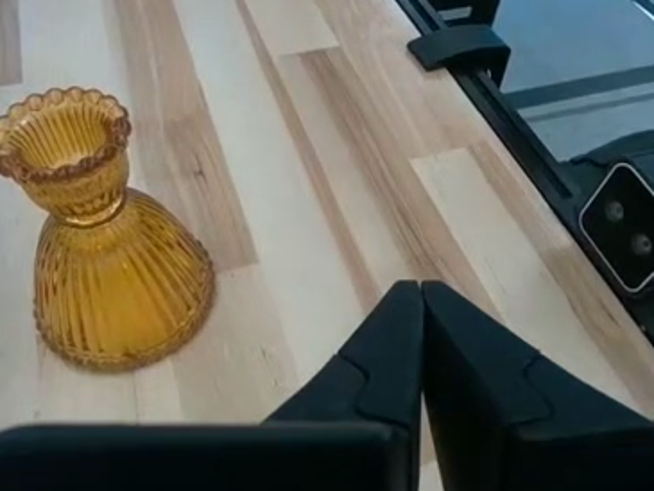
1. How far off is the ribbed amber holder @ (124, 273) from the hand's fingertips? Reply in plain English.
144 mm, roughly.
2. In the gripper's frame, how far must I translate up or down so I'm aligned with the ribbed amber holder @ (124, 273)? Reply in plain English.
Move 39 mm down.
